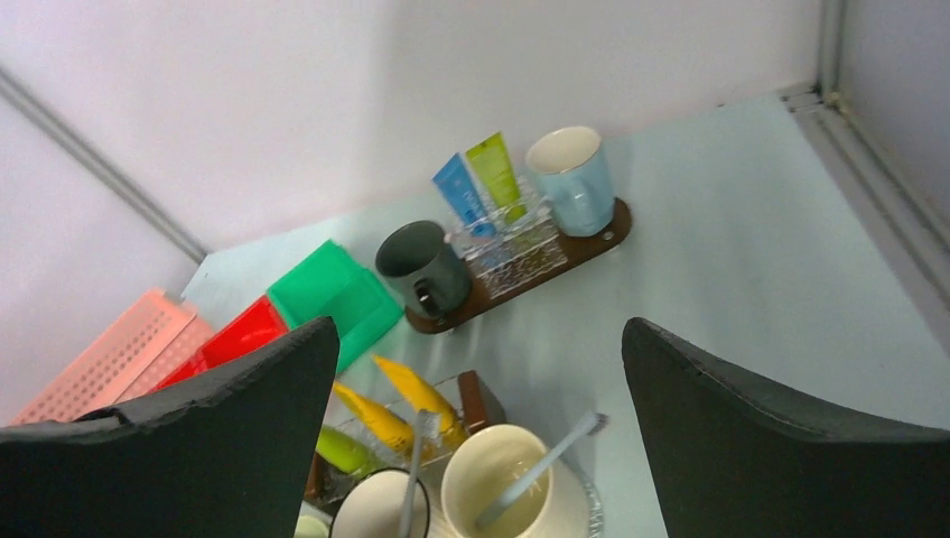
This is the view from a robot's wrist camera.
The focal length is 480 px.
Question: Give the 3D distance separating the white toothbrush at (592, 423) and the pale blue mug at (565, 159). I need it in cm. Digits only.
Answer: 32.0

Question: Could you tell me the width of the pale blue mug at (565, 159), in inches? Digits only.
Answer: 3.0

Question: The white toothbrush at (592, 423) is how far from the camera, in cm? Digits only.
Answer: 31.1

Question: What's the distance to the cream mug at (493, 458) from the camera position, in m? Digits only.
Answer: 0.399

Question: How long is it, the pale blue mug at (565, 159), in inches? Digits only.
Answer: 4.9

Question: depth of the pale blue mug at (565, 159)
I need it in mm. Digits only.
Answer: 539

